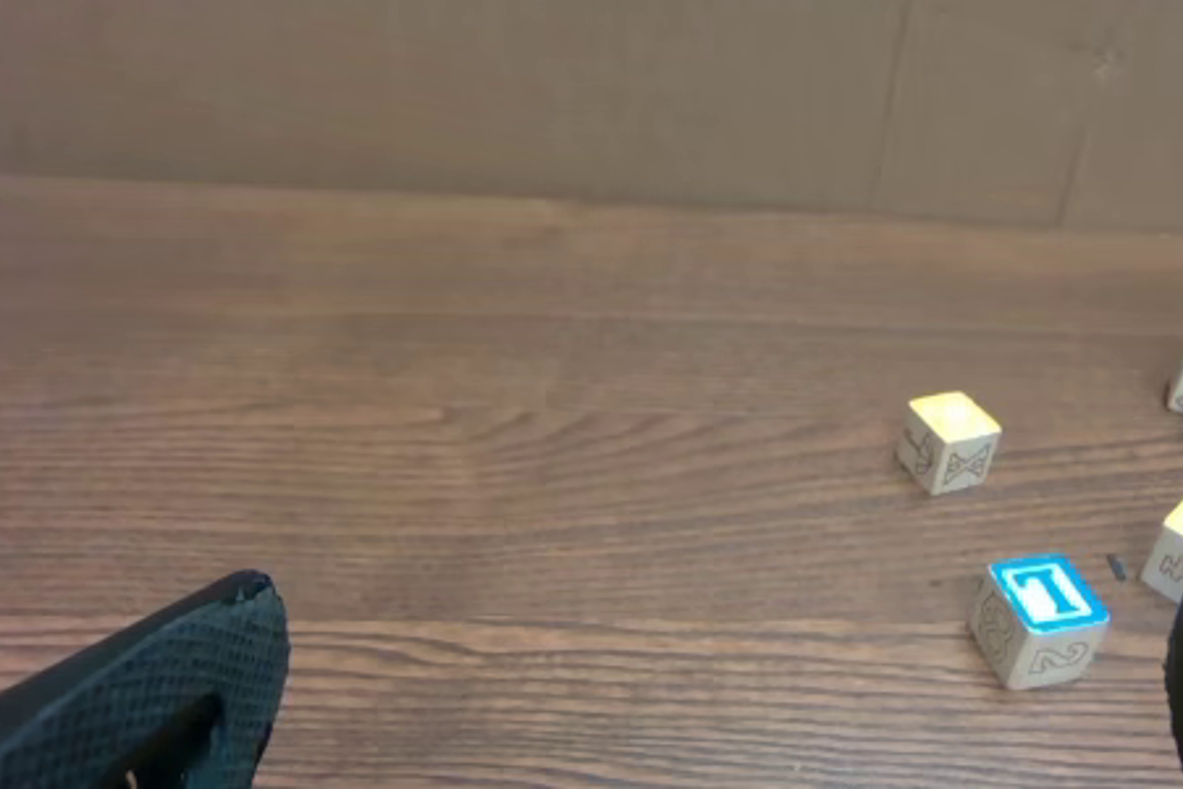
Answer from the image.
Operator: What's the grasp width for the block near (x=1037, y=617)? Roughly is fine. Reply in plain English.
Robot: 5cm
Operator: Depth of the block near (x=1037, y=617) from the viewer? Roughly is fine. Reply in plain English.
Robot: That's 28cm.
